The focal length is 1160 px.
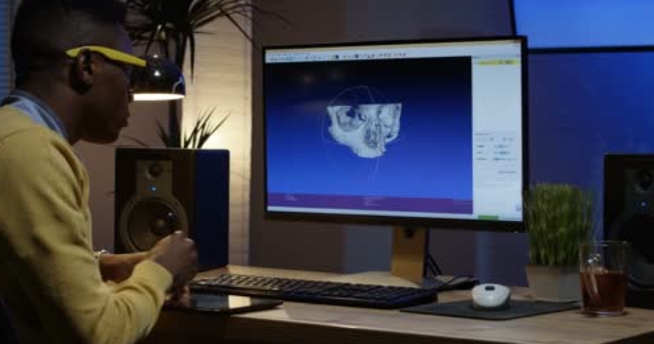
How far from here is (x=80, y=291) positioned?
1585 mm

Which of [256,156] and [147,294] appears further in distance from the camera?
[256,156]

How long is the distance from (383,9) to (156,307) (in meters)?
2.63

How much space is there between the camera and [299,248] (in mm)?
4510

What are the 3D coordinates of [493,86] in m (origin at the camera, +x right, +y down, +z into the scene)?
(0.34, -0.18, 2.38)

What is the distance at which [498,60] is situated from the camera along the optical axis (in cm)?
237

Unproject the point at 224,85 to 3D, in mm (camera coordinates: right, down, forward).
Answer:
(-324, -274, 3640)

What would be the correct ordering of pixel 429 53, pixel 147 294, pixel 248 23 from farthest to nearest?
pixel 248 23
pixel 429 53
pixel 147 294

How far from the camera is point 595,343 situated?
5.58ft

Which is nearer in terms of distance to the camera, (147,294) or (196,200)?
(147,294)

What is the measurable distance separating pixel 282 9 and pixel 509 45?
229cm

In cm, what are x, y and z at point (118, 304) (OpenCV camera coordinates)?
(-30, 19, 168)

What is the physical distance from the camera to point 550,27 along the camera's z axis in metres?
3.70

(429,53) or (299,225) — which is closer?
(429,53)

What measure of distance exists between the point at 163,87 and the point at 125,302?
3.50 feet

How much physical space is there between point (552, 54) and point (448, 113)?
1.51 m

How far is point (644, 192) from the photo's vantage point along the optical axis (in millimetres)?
2155

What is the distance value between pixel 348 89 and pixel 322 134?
123 mm

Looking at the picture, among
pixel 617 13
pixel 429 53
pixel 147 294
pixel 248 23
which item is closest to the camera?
pixel 147 294

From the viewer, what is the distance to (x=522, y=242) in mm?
3950

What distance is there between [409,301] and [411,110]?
522 mm

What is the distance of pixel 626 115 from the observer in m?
3.72

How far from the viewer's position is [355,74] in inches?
101
